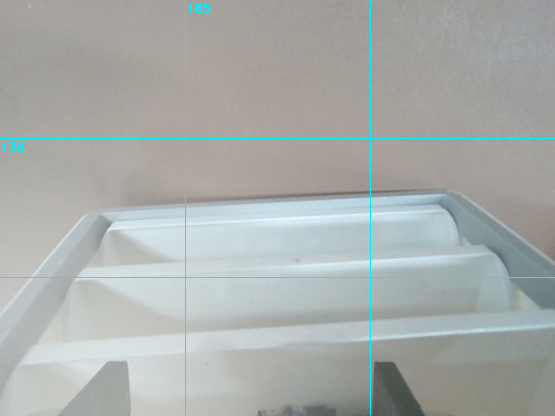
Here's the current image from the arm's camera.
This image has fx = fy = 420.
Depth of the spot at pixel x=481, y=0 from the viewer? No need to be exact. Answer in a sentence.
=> I'd say 275 mm.
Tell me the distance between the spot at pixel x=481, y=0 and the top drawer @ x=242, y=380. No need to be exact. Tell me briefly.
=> approx 275 mm
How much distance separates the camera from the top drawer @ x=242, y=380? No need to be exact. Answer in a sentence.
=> The top drawer @ x=242, y=380 sits about 192 mm away.
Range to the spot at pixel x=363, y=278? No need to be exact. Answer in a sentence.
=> The depth is 250 mm.
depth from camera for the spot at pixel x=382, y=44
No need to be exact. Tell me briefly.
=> Estimated at 284 mm.
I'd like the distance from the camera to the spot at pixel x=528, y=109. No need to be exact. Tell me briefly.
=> About 301 mm.
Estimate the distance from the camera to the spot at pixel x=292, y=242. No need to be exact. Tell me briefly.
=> Close to 313 mm.
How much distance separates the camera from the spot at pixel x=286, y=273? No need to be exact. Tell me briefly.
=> 246 mm.
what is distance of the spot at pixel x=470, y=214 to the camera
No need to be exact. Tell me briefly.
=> Depth: 283 mm.
